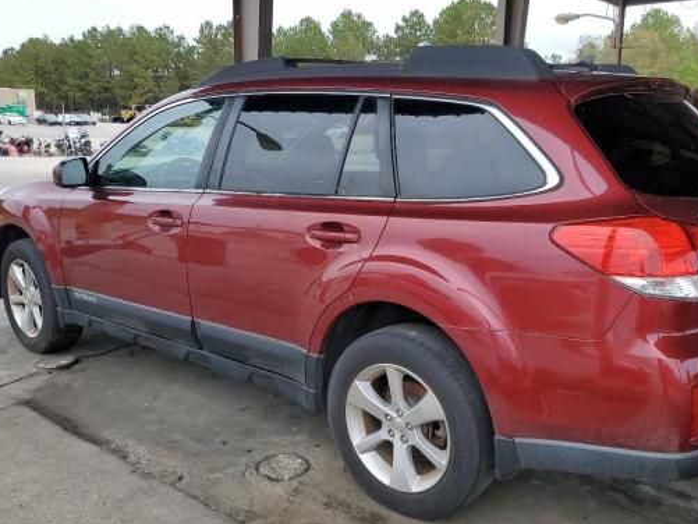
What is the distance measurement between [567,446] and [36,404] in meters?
2.97

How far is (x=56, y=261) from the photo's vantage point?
14.8ft

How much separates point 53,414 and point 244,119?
189 cm

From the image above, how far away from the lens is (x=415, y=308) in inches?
106

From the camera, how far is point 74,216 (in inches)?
171

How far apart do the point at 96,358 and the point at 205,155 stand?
1.87 meters

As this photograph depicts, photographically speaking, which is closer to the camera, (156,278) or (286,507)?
(286,507)

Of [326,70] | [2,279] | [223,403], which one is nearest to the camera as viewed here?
[326,70]

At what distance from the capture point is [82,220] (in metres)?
4.28

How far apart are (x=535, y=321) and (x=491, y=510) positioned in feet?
3.29

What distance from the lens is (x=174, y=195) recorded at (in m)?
3.73

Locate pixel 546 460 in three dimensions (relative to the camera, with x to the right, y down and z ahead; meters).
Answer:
(0.69, 0.69, 2.49)

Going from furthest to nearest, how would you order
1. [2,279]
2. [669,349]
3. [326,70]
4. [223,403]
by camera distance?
[2,279] > [223,403] > [326,70] > [669,349]

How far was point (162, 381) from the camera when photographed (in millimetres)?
4418

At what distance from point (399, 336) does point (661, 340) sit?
96 cm

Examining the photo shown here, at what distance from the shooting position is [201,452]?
3.50m

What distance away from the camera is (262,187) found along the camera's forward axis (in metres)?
3.37

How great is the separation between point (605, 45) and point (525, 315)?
65.6 m

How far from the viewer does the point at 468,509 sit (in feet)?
9.76

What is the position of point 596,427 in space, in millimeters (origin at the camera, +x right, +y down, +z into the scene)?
(818, 545, 2352)

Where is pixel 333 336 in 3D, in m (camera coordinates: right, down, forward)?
(-0.07, 0.32, 3.14)

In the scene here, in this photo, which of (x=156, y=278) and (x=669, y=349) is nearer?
(x=669, y=349)

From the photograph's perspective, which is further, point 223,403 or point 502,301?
point 223,403
